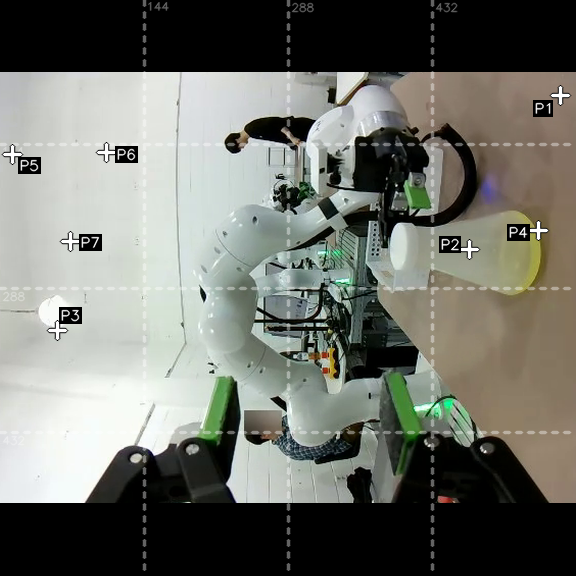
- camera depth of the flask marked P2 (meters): 0.37
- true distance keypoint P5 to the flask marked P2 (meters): 5.08
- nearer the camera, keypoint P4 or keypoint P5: keypoint P4
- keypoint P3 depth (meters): 4.33
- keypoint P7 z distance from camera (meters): 4.04
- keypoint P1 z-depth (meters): 0.29
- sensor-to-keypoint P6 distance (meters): 3.82
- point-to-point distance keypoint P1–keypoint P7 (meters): 4.81
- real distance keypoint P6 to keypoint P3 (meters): 2.44
